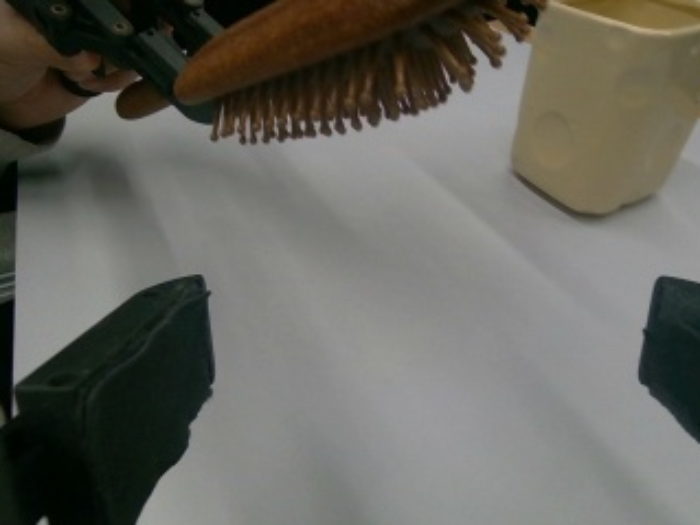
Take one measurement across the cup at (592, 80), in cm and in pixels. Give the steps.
Physical size: about 10.1 cm
Endpoints: (531, 51), (692, 127)
Size in pixels = sqrt((692 - 531)^2 + (127 - 51)^2) = 178 px
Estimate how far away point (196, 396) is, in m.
0.081
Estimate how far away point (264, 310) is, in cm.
23.7
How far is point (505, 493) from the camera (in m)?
0.174
